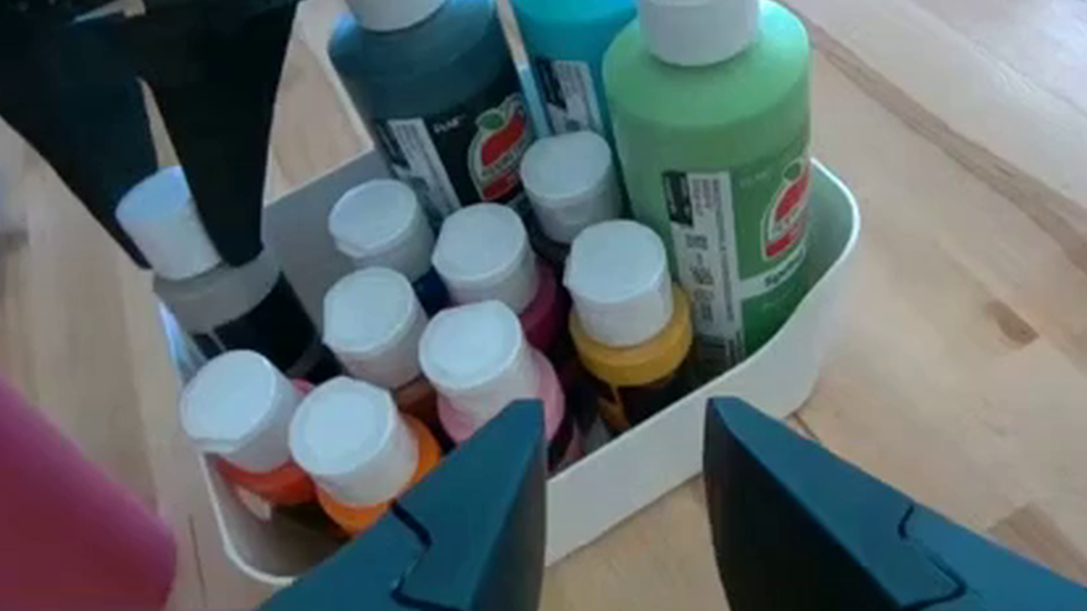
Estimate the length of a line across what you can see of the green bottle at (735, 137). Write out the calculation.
Physical size ≈ 4.6 cm
Edge pixels: (620, 156), (810, 125)
Size in pixels = sqrt((810 - 620)^2 + (156 - 125)^2) = 193 px
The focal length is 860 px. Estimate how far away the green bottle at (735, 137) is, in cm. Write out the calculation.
Depth = focal length * physical size / size in pixels = 860 * 4.6 / 193 = 20.5 cm
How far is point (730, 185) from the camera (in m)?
0.207
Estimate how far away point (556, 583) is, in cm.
27.8
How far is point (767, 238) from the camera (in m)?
0.225
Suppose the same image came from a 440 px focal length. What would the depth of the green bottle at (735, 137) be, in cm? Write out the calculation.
Depth = focal length * physical size / size in pixels = 440 * 4.6 / 193 = 10.5 cm
